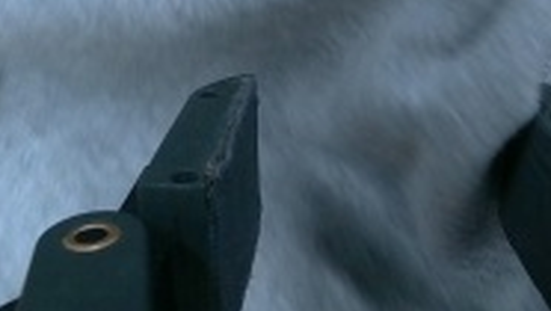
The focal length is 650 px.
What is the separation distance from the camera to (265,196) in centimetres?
11.0

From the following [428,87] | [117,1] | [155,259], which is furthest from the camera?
[117,1]

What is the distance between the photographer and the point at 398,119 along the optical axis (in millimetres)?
96

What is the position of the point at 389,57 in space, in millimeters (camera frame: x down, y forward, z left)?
(-16, 100, -18)

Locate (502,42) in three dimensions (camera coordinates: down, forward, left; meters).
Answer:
(-0.017, 0.094, -0.034)

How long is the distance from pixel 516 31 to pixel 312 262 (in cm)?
4.8

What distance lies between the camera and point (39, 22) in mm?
120

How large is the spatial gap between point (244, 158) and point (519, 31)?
0.151 ft

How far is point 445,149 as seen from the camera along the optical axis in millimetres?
92

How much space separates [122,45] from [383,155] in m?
0.05

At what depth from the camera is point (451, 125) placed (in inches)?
3.63

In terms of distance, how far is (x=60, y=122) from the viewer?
120mm

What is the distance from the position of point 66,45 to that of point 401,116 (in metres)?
0.06

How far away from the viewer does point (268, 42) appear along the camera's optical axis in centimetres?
11.5

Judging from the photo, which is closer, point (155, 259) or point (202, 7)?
point (155, 259)

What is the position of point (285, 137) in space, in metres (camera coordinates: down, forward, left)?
(-0.003, 0.113, -0.002)

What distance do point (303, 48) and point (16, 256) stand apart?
0.06 metres

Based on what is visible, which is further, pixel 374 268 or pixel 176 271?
pixel 374 268

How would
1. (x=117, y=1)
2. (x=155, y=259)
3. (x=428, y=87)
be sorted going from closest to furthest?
(x=155, y=259) < (x=428, y=87) < (x=117, y=1)

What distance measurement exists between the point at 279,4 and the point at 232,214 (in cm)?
4.7

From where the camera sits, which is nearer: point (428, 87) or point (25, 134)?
point (428, 87)

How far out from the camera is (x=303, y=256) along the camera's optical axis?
103 millimetres

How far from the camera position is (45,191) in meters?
0.12
